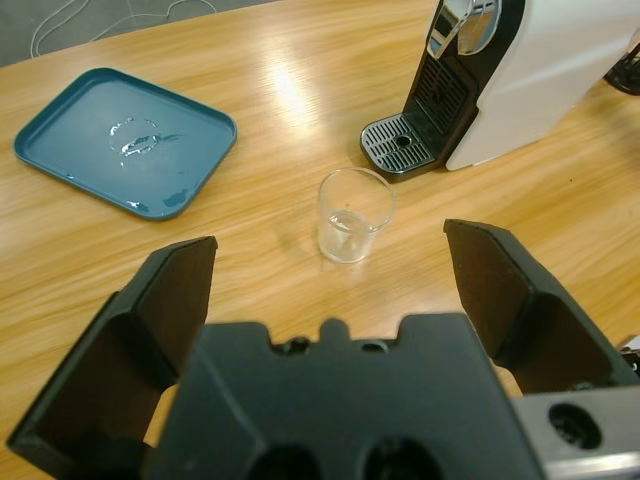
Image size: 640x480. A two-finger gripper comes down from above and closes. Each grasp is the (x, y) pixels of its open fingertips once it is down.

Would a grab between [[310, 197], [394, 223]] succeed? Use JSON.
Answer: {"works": true}

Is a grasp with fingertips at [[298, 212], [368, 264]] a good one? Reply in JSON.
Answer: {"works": false, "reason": "slips"}

